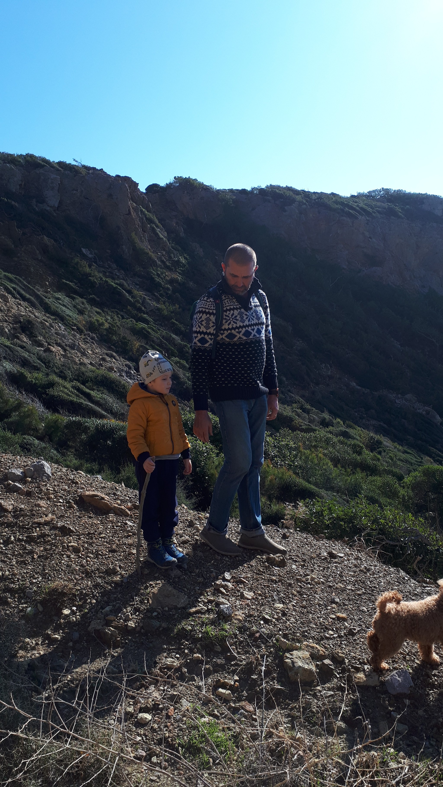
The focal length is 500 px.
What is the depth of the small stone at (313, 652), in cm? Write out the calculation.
Opposite edges: (301, 643), (325, 657)
True span ≈ 12.6 cm
Span in pixels = √((325 − 301)² + (657 − 643)²) = 28 px
Distance from the camera = focal length × true span / span in pixels = 500 × 12.6 / 28 = 225.0 cm
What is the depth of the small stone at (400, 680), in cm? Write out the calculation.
Opposite edges: (385, 683), (413, 683)
True span ≈ 12.0 cm
Span in pixels = 413 − 385 = 28 px
Distance from the camera = focal length × true span / span in pixels = 500 × 12.0 / 28 = 214.3 cm
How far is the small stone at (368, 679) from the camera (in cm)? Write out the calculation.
Opposite edges: (353, 678), (379, 679)
True span ≈ 11.1 cm
Span in pixels = √((379 − 353)² + (679 − 678)²) = 26 px
Distance from the camera = focal length × true span / span in pixels = 500 × 11.1 / 26 = 213.5 cm
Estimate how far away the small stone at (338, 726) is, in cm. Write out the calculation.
Opposite edges: (325, 727), (349, 730)
True span ≈ 9.5 cm
Span in pixels = √((349 − 325)² + (730 − 727)²) = 24 px
Distance from the camera = focal length × true span / span in pixels = 500 × 9.5 / 24 = 197.9 cm
